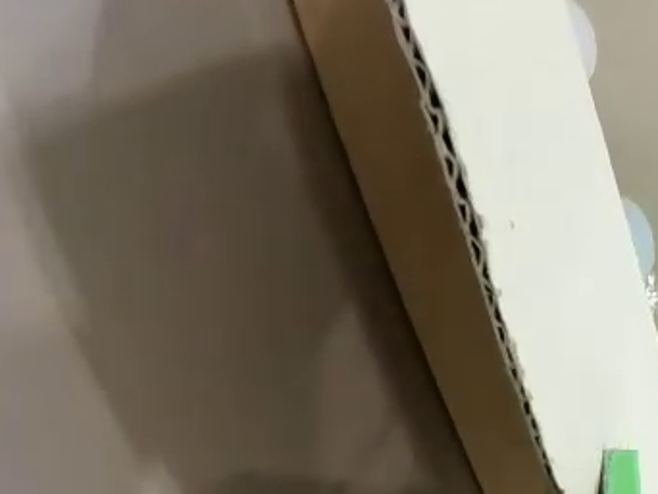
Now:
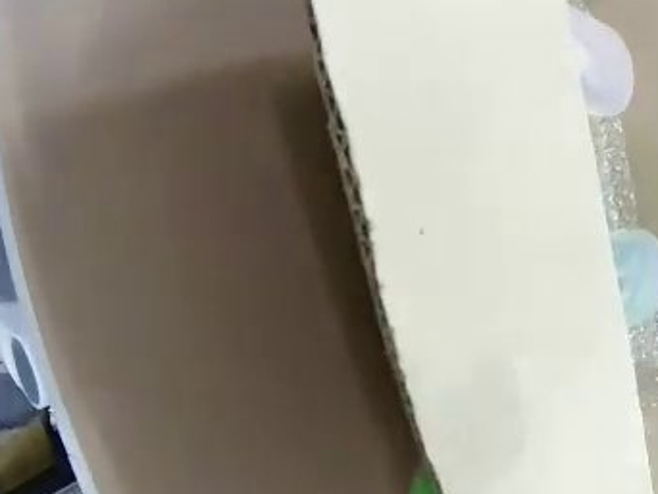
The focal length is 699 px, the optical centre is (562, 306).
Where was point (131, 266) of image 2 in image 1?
out of view
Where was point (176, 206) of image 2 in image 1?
out of view
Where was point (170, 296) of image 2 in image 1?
out of view
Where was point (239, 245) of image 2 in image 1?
out of view
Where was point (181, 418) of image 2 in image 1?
out of view
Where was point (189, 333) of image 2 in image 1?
out of view
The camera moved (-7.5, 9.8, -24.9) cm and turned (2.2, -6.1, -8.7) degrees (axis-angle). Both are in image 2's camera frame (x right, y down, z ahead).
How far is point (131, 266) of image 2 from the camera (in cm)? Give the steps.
Same point in image 1: out of view, so can't triangulate
Depth by eye ≈ 18.0 cm
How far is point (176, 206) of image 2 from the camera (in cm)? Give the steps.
Same point in image 1: out of view, so can't triangulate
Depth by eye ≈ 19.4 cm
